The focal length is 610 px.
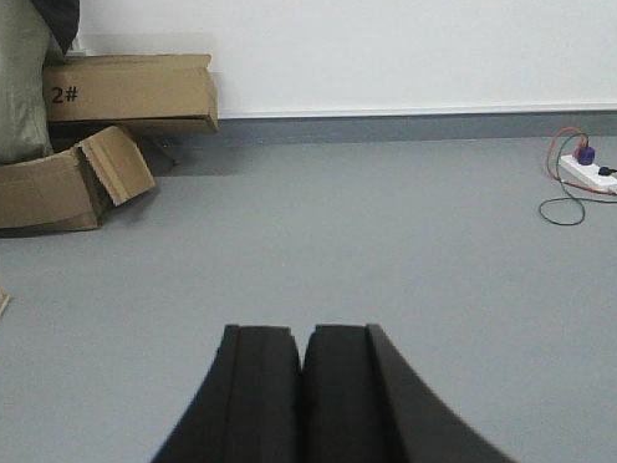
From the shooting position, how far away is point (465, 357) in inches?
54.22

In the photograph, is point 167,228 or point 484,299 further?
point 167,228

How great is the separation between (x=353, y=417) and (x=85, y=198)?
1.797 meters

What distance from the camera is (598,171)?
201.8 centimetres

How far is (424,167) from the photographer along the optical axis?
2118 mm

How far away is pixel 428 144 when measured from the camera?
2265 millimetres

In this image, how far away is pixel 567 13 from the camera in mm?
2043

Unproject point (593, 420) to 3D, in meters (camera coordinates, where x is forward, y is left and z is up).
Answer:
(1.238, -0.555, -0.367)

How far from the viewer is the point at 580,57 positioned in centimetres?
213.5

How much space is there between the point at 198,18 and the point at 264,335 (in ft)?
6.822

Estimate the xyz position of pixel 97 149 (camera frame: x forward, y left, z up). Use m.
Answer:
(1.755, 0.601, 0.233)

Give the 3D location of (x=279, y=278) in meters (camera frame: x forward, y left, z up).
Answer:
(1.622, 0.077, -0.122)

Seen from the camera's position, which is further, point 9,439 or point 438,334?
point 438,334

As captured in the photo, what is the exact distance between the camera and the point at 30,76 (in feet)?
5.557

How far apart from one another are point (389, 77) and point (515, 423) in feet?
4.314

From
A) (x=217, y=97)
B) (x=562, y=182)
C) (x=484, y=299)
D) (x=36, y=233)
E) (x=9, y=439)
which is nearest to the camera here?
(x=9, y=439)

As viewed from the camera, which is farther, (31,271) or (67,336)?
(31,271)

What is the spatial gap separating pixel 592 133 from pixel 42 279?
192.4cm

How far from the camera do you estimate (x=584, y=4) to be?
202.7cm

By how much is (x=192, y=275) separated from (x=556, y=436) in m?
0.930

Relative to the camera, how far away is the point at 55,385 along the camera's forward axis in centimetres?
132.6

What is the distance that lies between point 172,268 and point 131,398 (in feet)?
1.468

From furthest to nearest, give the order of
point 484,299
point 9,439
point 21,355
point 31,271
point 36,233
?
point 36,233 → point 31,271 → point 484,299 → point 21,355 → point 9,439
